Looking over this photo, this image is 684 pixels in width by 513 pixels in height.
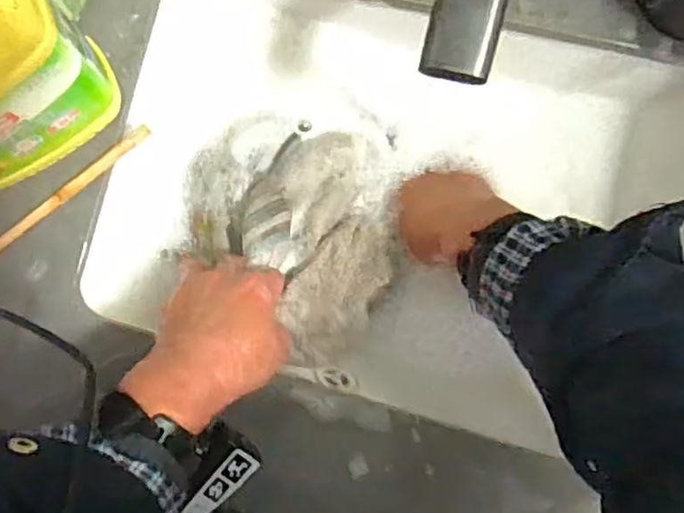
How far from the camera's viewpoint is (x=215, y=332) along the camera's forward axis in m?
0.369

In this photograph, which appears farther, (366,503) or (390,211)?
(390,211)

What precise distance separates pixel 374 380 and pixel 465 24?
26.8 cm

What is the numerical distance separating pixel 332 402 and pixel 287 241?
0.118 metres

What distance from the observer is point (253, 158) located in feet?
1.697

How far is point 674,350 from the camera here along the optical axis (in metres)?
0.331

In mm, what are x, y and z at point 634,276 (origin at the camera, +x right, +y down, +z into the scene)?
(135, 8, 355)

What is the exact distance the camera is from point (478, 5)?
0.336 metres

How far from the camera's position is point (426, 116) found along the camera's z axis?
0.556m

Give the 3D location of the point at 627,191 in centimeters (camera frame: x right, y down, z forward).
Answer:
(21.2, -5.3, 56.3)

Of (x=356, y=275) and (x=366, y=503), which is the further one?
(x=356, y=275)

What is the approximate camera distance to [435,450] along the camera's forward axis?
0.461m

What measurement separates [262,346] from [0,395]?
20.8 cm

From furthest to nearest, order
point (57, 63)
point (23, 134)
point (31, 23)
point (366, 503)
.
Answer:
point (366, 503) → point (23, 134) → point (57, 63) → point (31, 23)

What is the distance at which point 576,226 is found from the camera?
16.00 inches

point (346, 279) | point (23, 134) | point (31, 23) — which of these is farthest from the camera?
point (346, 279)

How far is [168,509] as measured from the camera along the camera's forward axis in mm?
323

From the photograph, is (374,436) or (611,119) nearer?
(374,436)

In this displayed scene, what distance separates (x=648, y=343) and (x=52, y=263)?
35.9 centimetres

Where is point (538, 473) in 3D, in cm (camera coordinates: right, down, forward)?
(11.8, 13.7, 46.3)

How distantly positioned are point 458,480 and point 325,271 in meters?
0.165

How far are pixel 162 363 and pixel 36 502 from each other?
10.5 centimetres

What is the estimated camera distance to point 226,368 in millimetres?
362
